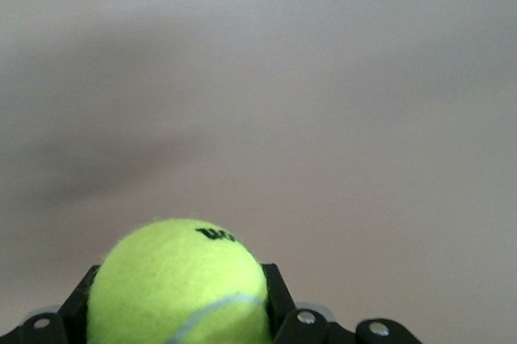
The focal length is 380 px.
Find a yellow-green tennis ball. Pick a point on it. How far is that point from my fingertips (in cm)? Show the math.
Where the fingertips would meet: pixel (184, 278), depth ≈ 16.4 cm
Yellow-green tennis ball: pixel (177, 299), depth ≈ 11.6 cm
Forward = object depth − fingertip depth = 11.6 − 16.4 = -4.8 cm
Right of the fingertips ≈ 0.1 cm
Down from the fingertips ≈ -1.1 cm
Straight-line distance = √(forward² + right² + down²) = √((-4.8)² + 0.1² + (-1.1)²) = 4.9 cm
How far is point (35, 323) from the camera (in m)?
0.110
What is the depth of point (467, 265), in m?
0.498
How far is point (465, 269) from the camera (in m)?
0.500
